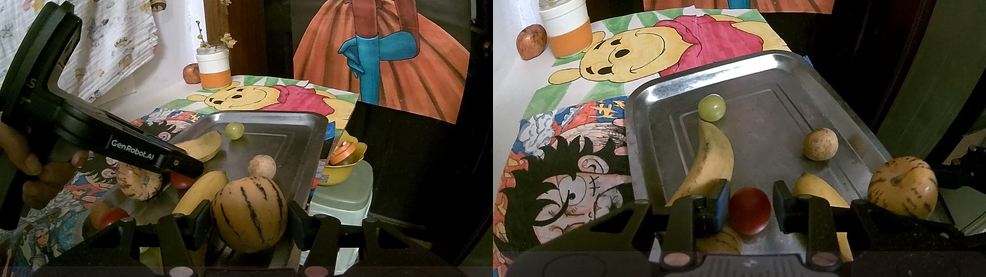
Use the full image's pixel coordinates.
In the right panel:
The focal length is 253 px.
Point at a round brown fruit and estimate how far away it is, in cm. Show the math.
Location: (820, 144)
Endpoints: (820, 127), (820, 161)
Size in pixels = 161 - 127 = 34 px
True size ≈ 2.7 cm
Depth = focal length × true size / size in pixels = 253 × 2.7 / 34 = 20.1 cm
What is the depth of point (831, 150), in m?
0.195
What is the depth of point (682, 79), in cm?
26.2
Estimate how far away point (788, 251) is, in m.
0.155
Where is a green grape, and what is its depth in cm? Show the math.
Location: (712, 107)
Endpoints: (699, 116), (723, 100)
Size in pixels = √((723 - 699)² + (116 - 100)²) = 29 px
True size ≈ 2.7 cm
Depth = focal length × true size / size in pixels = 253 × 2.7 / 29 = 23.6 cm
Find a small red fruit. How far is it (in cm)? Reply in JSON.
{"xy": [750, 212], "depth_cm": 15.1}
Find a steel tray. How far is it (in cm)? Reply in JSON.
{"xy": [775, 64], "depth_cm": 29.1}
